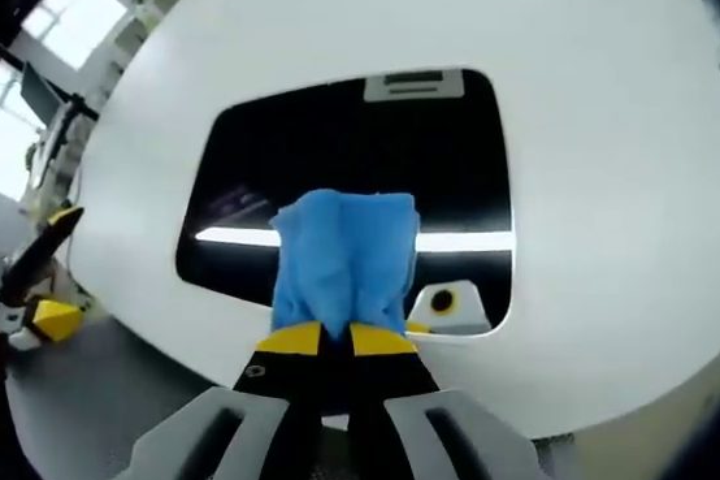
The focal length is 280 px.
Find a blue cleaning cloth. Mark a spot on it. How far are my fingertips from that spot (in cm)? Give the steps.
Where the fingertips would meet: at (344, 313), depth ≈ 12.8 cm
Blue cleaning cloth: at (346, 259), depth ≈ 11.1 cm
Ahead = object depth − fingertip depth = 11.1 − 12.8 = -1.7 cm
Right of the fingertips ≈ -0.1 cm
Down from the fingertips ≈ -3.1 cm
Total distance = √(ahead² + right² + down²) = √((-1.7)² + (-0.1)² + (-3.1)²) = 3.5 cm
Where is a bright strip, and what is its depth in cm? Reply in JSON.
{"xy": [429, 241], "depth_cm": 12.6}
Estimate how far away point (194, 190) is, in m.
0.215
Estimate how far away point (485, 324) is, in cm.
10.0
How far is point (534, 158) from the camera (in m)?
0.119
